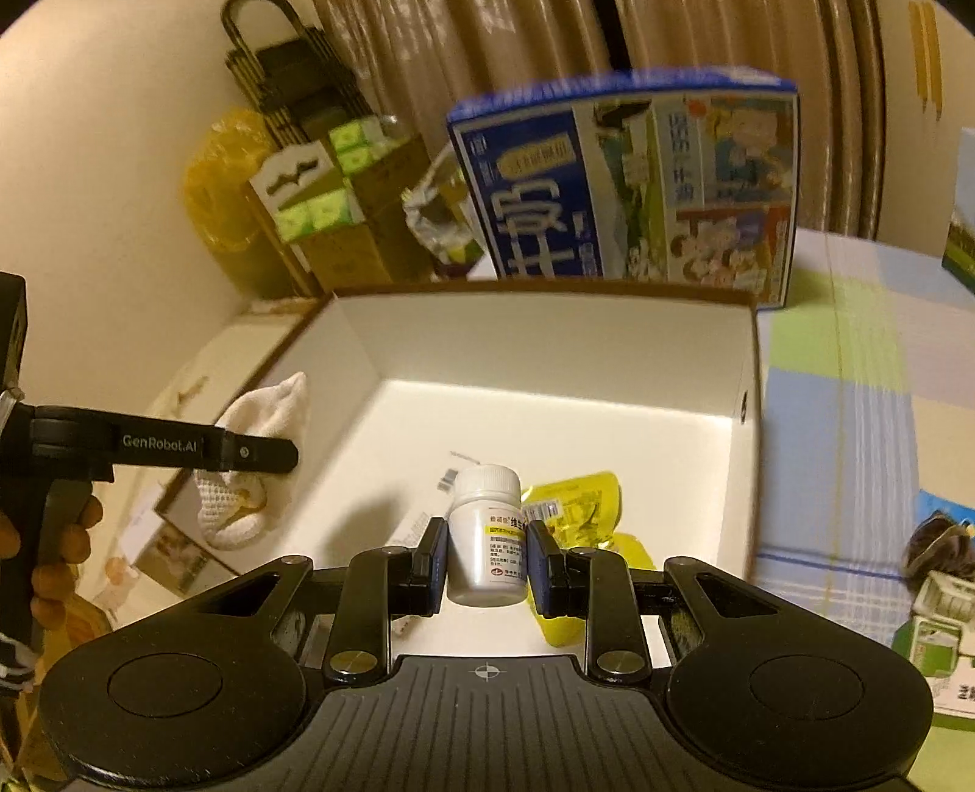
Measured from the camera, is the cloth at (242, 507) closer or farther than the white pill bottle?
farther
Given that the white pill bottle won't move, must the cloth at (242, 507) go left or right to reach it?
right
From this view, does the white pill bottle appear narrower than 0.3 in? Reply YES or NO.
NO
